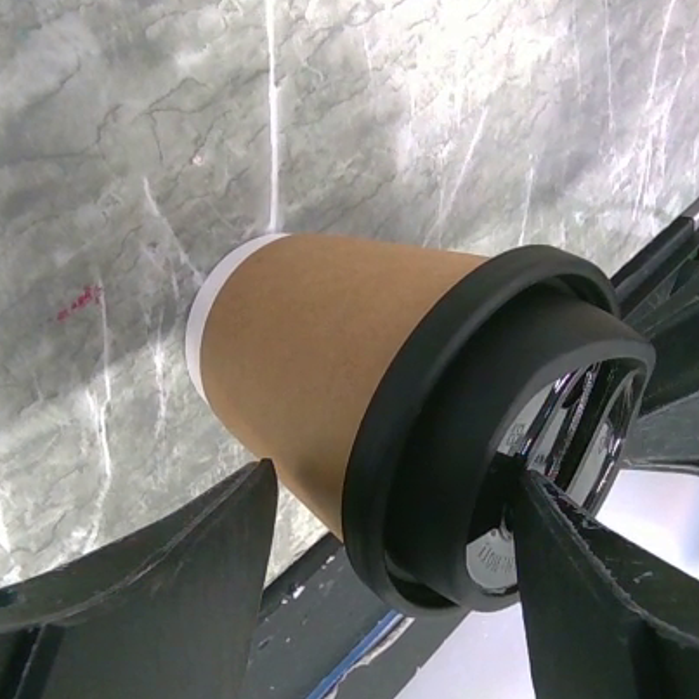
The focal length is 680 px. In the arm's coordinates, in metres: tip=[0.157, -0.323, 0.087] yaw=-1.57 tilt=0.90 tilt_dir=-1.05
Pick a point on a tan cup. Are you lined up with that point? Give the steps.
Tan cup: at (302, 320)
Going straight down, the gripper lands at: (390, 482)
Gap right in the image ≈ -0.001 m
Gap up in the image ≈ 0.031 m
Image right, in the arm's axes = (cos(yaw), sin(yaw)) = (cos(-1.57), sin(-1.57)) = (0.001, -1.000)
Image up, in the arm's axes = (-sin(yaw), cos(yaw)) = (1.000, 0.001)
Move = gap right × image right + gap up × image up = -0.001 × (0.001, -1.000) + 0.031 × (1.000, 0.001) = (0.031, 0.001) m
Goal = tip + move = (0.157, -0.323) + (0.031, 0.001) = (0.188, -0.322) m
Length of the move = √(0.031² + 0.001²) = 0.031 m
Lined up (within 0.02 m)? 0.031 ≥ 0.02, so no
